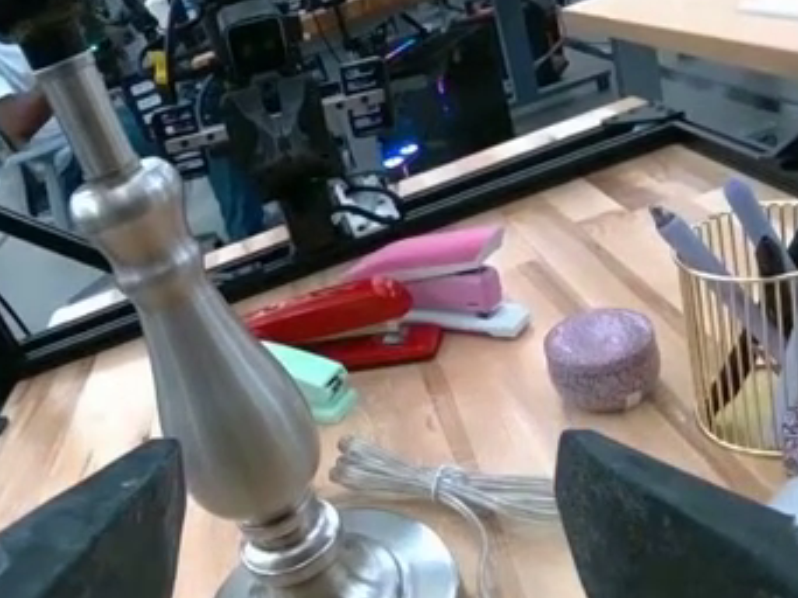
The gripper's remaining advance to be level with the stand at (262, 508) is 0.15 meters.
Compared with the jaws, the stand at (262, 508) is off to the left.
